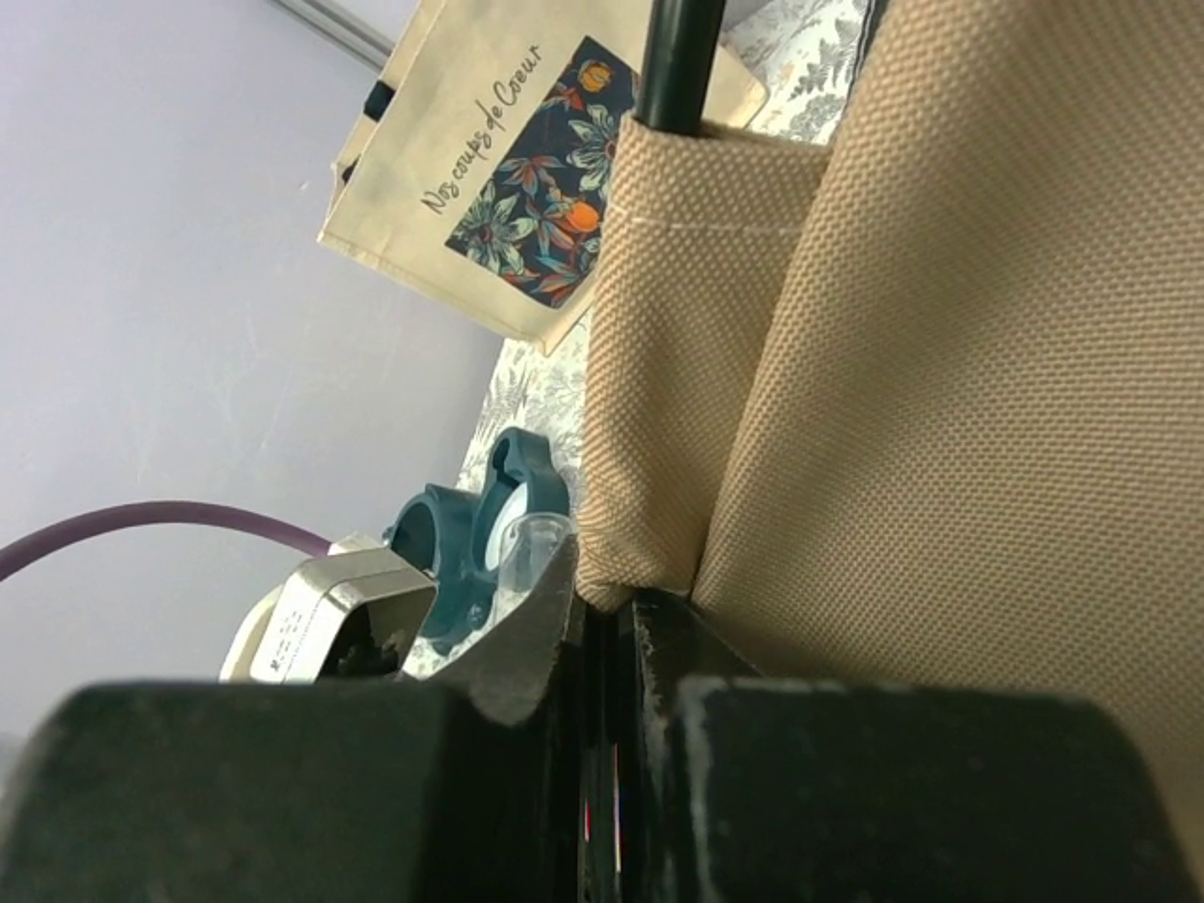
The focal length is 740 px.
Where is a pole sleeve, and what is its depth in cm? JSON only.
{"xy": [678, 209], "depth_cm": 9.0}
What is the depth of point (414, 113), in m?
0.604
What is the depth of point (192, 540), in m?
0.773
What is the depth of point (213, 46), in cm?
79.3
